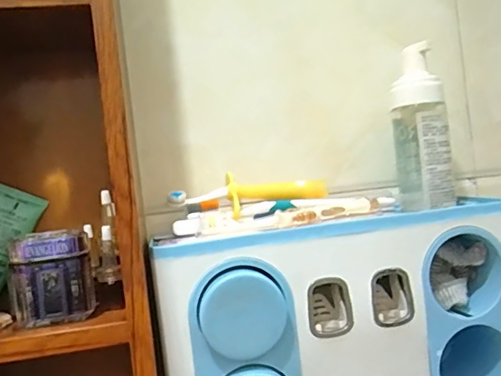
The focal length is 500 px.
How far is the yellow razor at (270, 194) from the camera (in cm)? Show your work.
Edges: (232, 207), (325, 183)
Actual size parallel to the image plane ≈ 8.4 cm
Size in the image = √((325 − 232)² + (207 − 183)²) = 96 px
Distance from the camera = focal length × actual size ÷ size in the image = 500 × 8.4 ÷ 96 = 43.8 cm
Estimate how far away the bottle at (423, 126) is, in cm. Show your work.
Edges: (411, 45), (429, 209)
Actual size parallel to the image plane ≈ 14.7 cm
Size in the image = √((429 − 411)² + (209 − 45)²) = 165 px
Distance from the camera = focal length × actual size ÷ size in the image = 500 × 14.7 ÷ 165 = 44.5 cm
